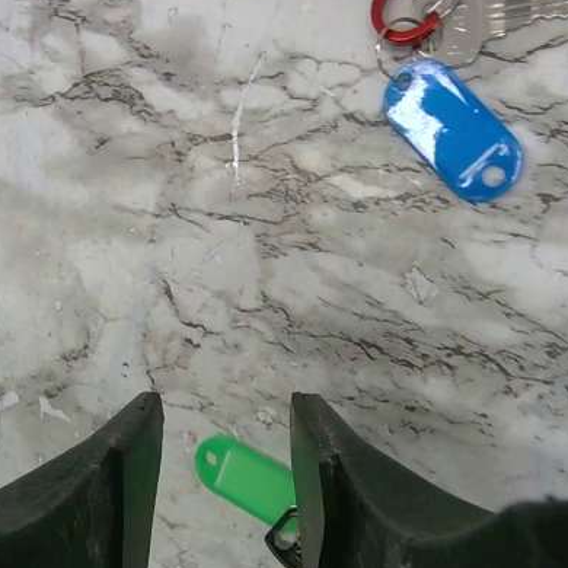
Q1. In which direction, left or right, would the plain silver metal key at (x=484, y=18) travel across the frame if it were brought toward the middle?
A1. left

Q2. If a tag for the gripper must sit beside it facing away from the red clip, should it go on the gripper's right or left side?
A2. left

Q3. A hand sweeping in sideways from the left side of the frame would come level with which one first, the red clip or the green plastic tag at (x=238, y=472)?
A3. the green plastic tag

Q4. To stop the green plastic tag at (x=238, y=472) from being pushed sideways into the plain silver metal key at (x=484, y=18), which side of the green plastic tag at (x=238, y=472) should a stopper go on, left or right, as the camera sees it?
A4. right

Q5. Suppose a haze effect is added that grows stronger toward the top of the picture; which of the green plastic tag at (x=238, y=472) or the plain silver metal key at (x=484, y=18) looks hazier?
A5. the plain silver metal key

